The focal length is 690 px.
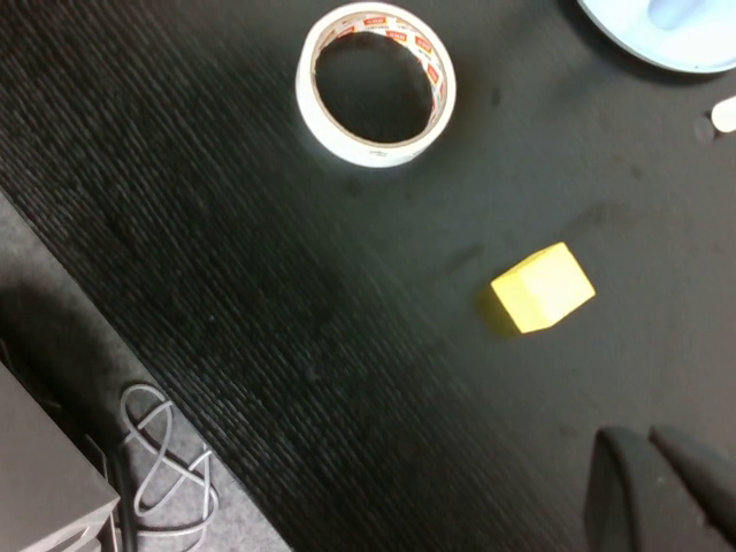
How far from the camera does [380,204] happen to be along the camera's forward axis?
1.318 ft

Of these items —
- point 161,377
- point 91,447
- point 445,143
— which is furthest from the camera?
point 91,447

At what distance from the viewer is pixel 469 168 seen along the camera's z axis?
0.42 meters

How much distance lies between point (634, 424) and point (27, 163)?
376 millimetres

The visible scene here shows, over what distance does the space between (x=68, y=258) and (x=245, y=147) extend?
0.359 ft

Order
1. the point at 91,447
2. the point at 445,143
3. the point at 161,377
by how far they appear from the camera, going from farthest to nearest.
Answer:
the point at 91,447 > the point at 445,143 > the point at 161,377

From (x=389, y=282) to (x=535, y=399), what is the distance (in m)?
0.11

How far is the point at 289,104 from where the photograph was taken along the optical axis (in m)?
0.40

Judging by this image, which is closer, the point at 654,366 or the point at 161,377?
the point at 161,377

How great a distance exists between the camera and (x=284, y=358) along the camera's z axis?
372 millimetres

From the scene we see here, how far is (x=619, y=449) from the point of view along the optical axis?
0.10 meters

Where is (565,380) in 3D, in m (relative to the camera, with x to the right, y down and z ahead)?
(0.124, 0.057, 0.419)

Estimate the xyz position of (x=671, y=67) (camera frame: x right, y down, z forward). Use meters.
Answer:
(0.212, -0.149, 0.477)

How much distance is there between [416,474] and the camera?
0.38 m

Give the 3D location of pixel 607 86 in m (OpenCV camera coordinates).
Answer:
(0.165, -0.132, 0.465)

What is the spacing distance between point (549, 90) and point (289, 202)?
0.627ft

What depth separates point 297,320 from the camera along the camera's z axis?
1.237 feet

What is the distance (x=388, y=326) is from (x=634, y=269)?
0.17 metres

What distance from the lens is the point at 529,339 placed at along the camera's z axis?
1.364 feet

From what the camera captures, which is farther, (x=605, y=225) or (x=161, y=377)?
(x=605, y=225)

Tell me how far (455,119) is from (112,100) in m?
0.20

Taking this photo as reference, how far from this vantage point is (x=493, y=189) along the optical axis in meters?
0.43
